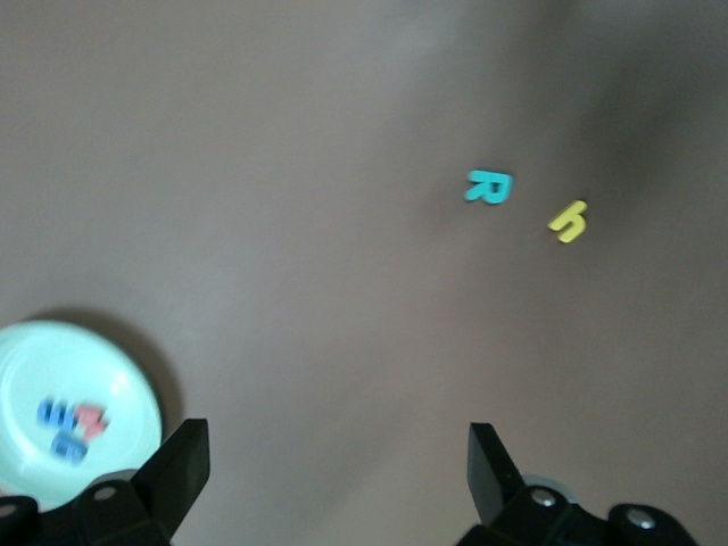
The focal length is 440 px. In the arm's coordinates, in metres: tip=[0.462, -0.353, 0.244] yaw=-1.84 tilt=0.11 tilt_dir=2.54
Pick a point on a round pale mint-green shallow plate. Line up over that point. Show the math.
Round pale mint-green shallow plate: pixel (80, 408)
Going straight down, the gripper lands at: (366, 293)
Error right in the picture ≈ -0.286 m
Error up in the picture ≈ -0.113 m
Picture right, in the arm's axes = (cos(yaw), sin(yaw)) = (cos(-1.84), sin(-1.84)) = (-0.266, -0.964)
Picture up, in the arm's axes = (-sin(yaw), cos(yaw)) = (0.964, -0.266)
Move = error right × picture right + error up × picture up = -0.286 × (-0.266, -0.964) + (-0.113) × (0.964, -0.266) = (-0.033, 0.306) m
Target = tip + move = (0.462, -0.353) + (-0.033, 0.306) = (0.429, -0.047) m
Length of the move = √((-0.033)² + 0.306²) = 0.308 m
Lined up before moving (within 0.02 m)? 0.308 ≥ 0.02, so no
